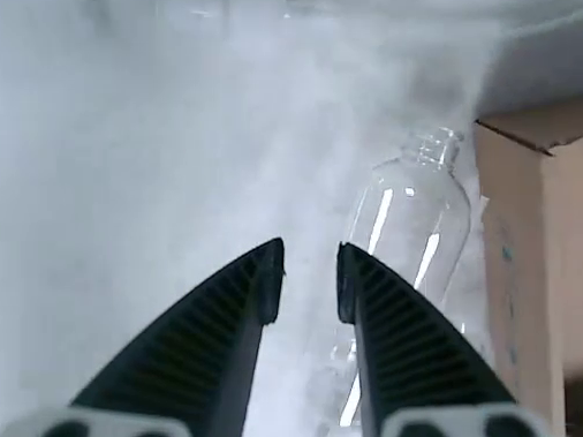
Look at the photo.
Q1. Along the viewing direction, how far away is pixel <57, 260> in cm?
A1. 20.8 cm.

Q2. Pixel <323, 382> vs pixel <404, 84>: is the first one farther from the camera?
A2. Yes.

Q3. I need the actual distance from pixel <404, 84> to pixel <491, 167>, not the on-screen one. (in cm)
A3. 4.4 cm.

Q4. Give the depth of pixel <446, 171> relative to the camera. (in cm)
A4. 19.8 cm.

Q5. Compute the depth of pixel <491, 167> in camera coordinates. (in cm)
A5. 18.8 cm.

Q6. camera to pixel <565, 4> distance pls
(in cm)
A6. 18.1 cm.

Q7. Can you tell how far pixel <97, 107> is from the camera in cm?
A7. 18.9 cm.

